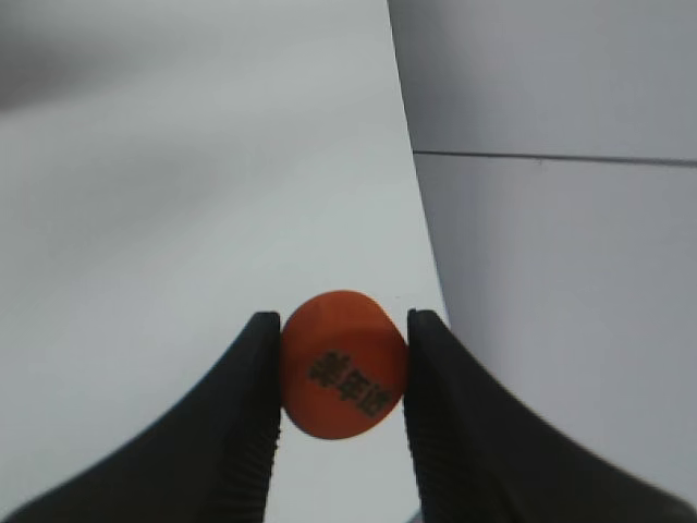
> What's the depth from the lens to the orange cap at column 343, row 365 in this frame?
9.4 centimetres.
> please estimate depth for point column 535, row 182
53.6 centimetres.
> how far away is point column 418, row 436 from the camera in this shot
10.3 centimetres.
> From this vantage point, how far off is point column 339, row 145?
49.7 centimetres.
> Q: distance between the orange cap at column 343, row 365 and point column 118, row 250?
34.8 centimetres.
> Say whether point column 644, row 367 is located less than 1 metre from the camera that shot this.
Yes.
